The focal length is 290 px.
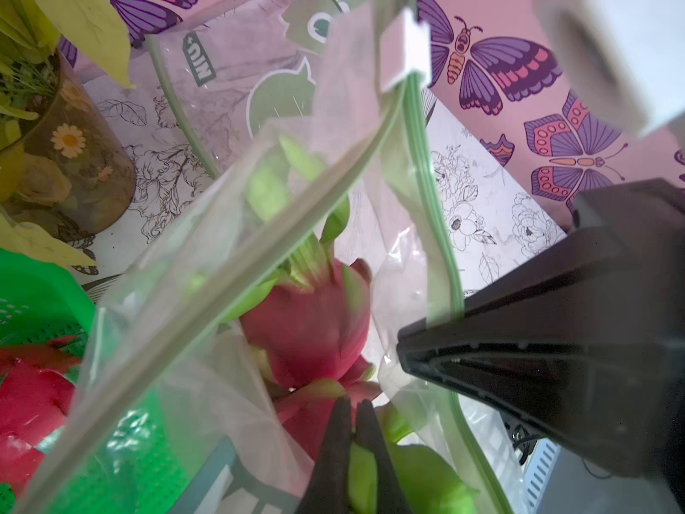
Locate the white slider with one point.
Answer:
[404, 52]

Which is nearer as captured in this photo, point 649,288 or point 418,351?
point 649,288

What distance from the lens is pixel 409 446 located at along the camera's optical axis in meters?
0.078

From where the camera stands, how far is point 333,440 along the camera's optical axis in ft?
0.249

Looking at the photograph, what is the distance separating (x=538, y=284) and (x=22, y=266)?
1.244ft

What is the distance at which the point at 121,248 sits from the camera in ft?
1.191

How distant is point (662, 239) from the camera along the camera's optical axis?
0.266 feet

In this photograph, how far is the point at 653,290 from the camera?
0.236 feet

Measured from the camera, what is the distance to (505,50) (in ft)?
1.478

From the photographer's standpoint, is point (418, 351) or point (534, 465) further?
point (534, 465)

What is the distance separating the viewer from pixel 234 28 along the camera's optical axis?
47.2 cm

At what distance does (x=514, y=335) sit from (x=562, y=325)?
0.042ft

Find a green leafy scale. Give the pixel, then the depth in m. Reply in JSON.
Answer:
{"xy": [362, 467], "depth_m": 0.069}

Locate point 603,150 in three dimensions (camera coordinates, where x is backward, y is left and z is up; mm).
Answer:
(-444, -424, 162)

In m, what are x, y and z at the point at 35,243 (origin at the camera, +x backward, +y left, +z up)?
(-0.197, 0.200, 0.008)

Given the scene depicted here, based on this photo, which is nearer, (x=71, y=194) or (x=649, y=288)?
(x=649, y=288)

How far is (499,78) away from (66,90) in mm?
582

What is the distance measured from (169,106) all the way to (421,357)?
45.6 centimetres

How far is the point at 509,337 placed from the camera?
0.289ft
